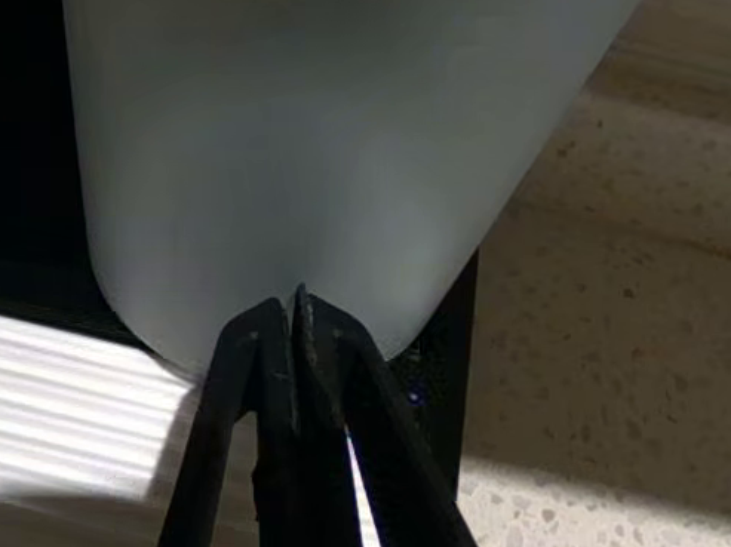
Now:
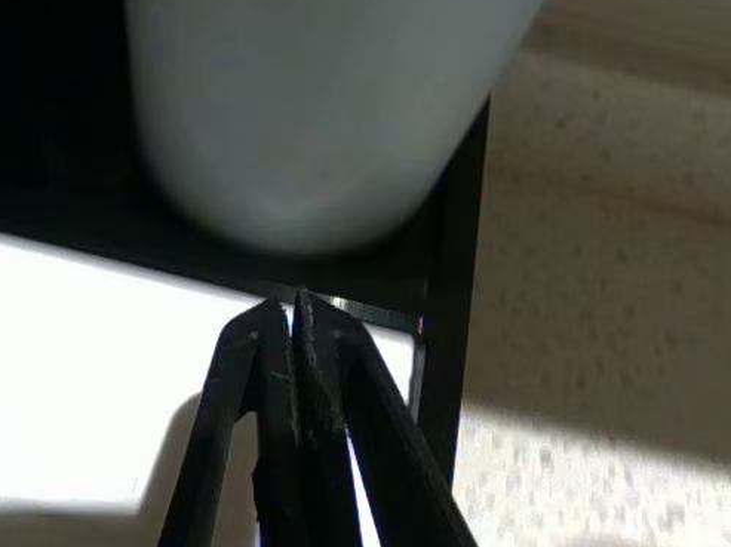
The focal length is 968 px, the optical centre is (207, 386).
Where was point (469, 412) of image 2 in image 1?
[468, 467]
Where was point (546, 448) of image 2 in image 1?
[549, 506]
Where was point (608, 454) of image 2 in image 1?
[616, 511]
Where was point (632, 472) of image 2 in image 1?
[641, 530]
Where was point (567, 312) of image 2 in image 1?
[570, 355]
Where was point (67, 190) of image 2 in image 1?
[23, 248]
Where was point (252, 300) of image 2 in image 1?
hidden
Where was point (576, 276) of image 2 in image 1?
[579, 316]
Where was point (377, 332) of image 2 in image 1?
hidden
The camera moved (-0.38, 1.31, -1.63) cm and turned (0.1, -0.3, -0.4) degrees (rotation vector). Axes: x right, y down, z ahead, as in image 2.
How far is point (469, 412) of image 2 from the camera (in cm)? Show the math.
In image 1: (468, 467)
Lens distortion: small
Corrected for the turn = (468, 467) rotated by (-0.1, 0.3, 0.4) degrees = (473, 471)
Disparity in y = 471 - 412 = 59 px
Pixels from centre = 471 - 386 = 85 px
Depth = (focal length * move down - pixels from centre * move ahead) / disparity = (968 * 1.31 - 85 * (-1.63)) / 59 = (1268.08 - (-138.55)) / 59 = 1406.63 / 59 = 23.8 cm
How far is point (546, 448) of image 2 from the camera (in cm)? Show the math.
In image 1: (549, 506)
Lens distortion: small
Corrected for the turn = (549, 506) rotated by (-0.1, 0.3, 0.4) degrees = (554, 510)
Disparity in y = 510 - 448 = 62 px
Pixels from centre = 510 - 386 = 124 px
Depth = (focal length * move down - pixels from centre * move ahead) / disparity = (968 * 1.31 - 124 * (-1.63)) / 62 = (1268.08 - (-202.12)) / 62 = 1470.2 / 62 = 23.7 cm
